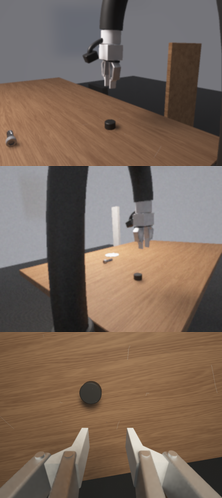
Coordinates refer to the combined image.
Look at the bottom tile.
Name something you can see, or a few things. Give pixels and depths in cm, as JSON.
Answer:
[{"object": "cylinder", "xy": [90, 392], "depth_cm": 19.0}]

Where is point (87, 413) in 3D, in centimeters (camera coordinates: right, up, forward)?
(-4.4, 0.4, 22.7)

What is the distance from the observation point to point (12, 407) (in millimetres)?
215

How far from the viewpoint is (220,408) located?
23.9cm

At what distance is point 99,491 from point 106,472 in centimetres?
158.5

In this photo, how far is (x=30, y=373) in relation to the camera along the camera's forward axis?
0.195m

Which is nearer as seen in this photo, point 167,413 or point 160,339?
point 160,339

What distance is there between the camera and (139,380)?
208 millimetres

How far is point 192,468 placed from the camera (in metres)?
1.522

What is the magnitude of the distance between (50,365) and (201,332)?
24.2 centimetres

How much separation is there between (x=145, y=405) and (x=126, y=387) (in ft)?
0.166

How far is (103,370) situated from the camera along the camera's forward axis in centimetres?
19.8

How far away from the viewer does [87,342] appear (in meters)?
0.182

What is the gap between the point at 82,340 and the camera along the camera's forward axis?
0.592ft

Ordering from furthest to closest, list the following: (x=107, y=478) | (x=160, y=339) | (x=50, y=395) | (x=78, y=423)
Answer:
1. (x=107, y=478)
2. (x=78, y=423)
3. (x=50, y=395)
4. (x=160, y=339)

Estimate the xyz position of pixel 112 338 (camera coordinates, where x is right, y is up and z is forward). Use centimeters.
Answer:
(0.3, 11.6, 18.2)

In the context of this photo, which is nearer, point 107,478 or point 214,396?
point 214,396

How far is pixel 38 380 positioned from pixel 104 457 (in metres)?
0.200
